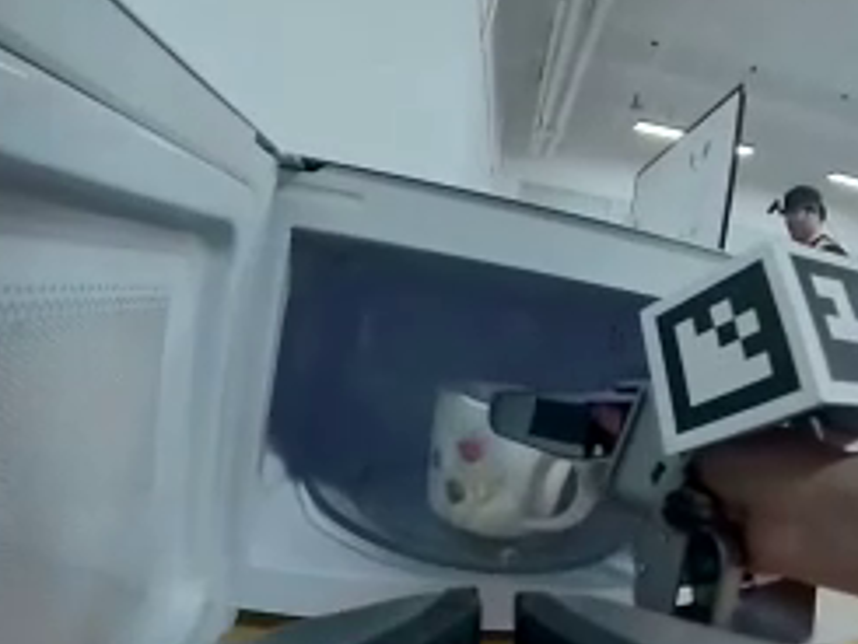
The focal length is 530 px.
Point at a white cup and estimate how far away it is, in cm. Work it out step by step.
Pixel: (495, 484)
Opposite edges: (430, 432), (579, 524)
Apparent span = √((579 - 430)² + (524 - 432)²) = 175 px
Actual span ≈ 11.3 cm
Depth = focal length · actual span / apparent span = 530 · 11.3 / 175 = 34.2 cm
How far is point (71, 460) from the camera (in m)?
0.113
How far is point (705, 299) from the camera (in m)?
0.194
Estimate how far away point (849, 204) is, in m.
5.260
